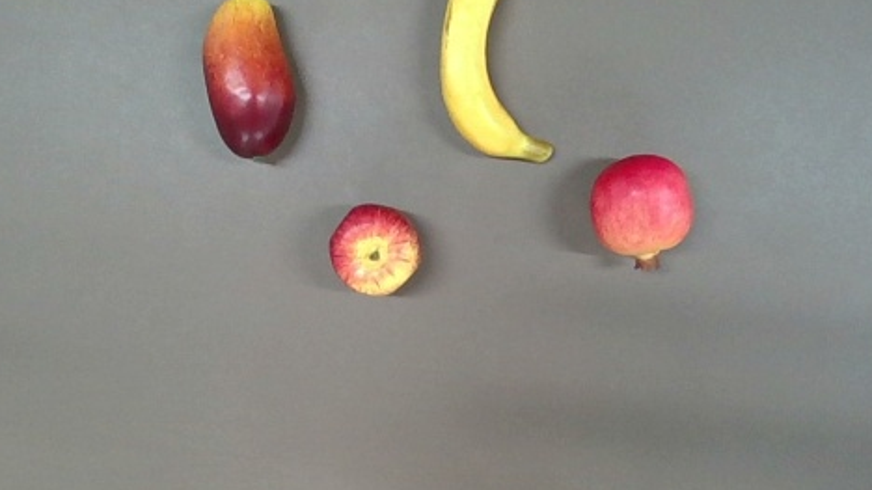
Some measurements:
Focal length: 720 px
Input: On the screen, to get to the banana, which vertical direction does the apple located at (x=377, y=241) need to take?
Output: Up
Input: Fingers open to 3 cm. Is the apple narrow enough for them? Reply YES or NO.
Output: NO
